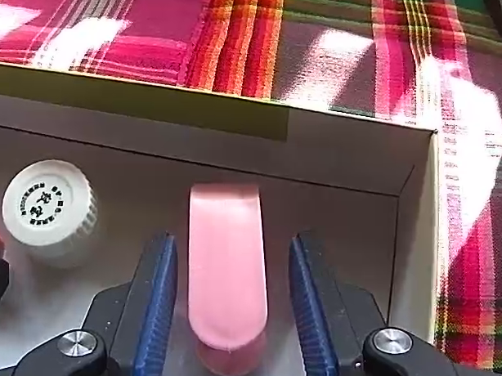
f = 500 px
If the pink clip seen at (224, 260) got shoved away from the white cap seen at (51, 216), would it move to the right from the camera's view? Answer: yes
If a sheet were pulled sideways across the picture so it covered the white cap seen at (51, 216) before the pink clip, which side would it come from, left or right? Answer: left
